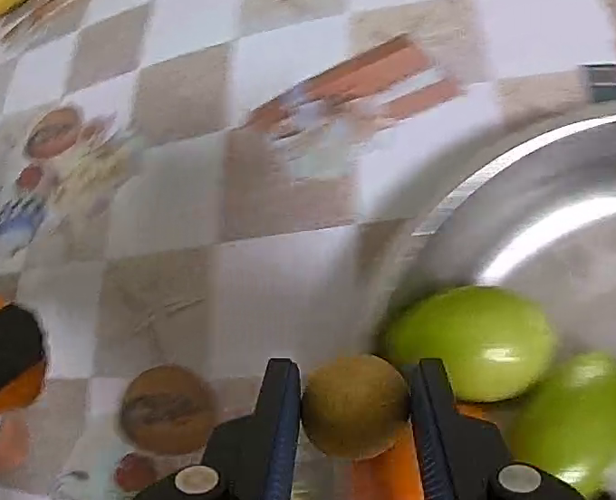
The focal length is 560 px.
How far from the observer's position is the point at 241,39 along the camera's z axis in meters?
0.298

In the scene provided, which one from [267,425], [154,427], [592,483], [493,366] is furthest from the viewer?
[154,427]

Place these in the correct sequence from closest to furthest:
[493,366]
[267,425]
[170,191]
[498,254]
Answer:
[267,425] → [493,366] → [498,254] → [170,191]

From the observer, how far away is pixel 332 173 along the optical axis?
246 mm

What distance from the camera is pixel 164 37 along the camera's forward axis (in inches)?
12.75

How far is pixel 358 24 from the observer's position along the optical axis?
273 millimetres

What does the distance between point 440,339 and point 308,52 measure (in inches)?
6.85

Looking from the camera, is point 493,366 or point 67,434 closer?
point 493,366

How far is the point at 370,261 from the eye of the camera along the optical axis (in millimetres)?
225

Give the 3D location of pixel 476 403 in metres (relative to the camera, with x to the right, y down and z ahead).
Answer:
(0.055, 0.051, 0.174)

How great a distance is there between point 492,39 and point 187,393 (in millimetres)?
216

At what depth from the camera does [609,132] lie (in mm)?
179

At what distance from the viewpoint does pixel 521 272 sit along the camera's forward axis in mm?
199

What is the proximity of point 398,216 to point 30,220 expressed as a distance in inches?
8.75

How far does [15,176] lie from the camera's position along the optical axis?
13.01 inches

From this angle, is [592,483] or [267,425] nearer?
[267,425]

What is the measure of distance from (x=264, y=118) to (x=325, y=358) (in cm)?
12.4

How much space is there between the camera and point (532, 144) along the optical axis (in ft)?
0.605

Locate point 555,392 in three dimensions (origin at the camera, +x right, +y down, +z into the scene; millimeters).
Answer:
(75, 45, 155)

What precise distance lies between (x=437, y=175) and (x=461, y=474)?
16.3 centimetres

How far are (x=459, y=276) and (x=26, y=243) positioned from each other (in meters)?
0.248

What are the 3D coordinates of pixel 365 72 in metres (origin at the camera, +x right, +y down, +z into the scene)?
(0.027, -0.086, 0.260)

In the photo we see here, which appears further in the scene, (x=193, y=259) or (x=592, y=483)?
(x=193, y=259)
